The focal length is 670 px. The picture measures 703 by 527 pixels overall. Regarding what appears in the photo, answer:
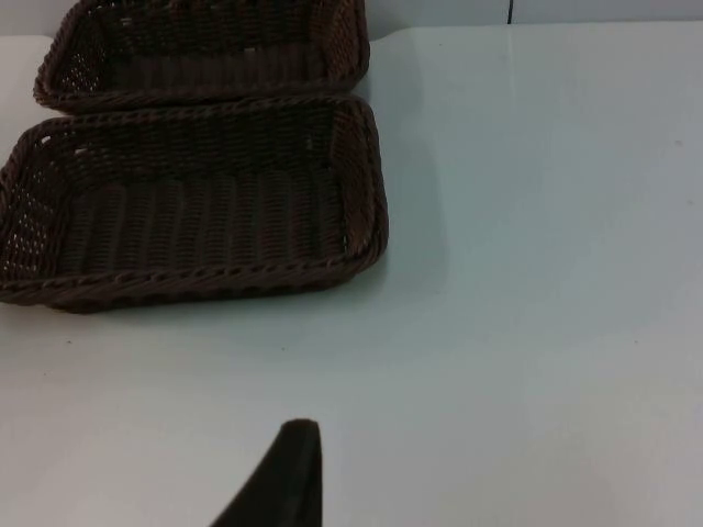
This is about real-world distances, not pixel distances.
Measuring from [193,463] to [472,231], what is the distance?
0.275 m

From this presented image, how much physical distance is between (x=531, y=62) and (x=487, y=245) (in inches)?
10.23

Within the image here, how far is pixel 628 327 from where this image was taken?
46.5cm

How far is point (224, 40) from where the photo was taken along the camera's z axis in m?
0.705

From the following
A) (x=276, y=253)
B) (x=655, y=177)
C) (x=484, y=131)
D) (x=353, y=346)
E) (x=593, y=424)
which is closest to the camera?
(x=593, y=424)

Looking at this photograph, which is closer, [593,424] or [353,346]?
[593,424]

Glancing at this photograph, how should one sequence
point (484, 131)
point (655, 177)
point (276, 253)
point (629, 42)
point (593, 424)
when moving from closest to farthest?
point (593, 424)
point (276, 253)
point (655, 177)
point (484, 131)
point (629, 42)

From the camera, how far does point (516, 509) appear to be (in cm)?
39.1

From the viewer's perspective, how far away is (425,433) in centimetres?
42.6

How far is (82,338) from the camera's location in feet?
1.630

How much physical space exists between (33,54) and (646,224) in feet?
2.191

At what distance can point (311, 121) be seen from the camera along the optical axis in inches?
22.11

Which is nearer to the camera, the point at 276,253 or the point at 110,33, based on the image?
the point at 276,253

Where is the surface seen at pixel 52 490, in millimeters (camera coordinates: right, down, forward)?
(-186, 130, 422)

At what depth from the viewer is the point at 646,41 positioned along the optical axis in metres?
0.688

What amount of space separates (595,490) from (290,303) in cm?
24.1

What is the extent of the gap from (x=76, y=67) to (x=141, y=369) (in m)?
0.331

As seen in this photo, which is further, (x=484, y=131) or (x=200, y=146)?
(x=484, y=131)

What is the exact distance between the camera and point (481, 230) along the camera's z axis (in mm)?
536

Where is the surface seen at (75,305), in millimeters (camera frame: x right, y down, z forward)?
(-200, 17, 490)

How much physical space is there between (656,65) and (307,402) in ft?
1.603

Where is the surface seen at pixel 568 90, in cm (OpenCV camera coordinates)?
(20.9, -18.4, 64.5)

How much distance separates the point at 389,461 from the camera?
1.365ft
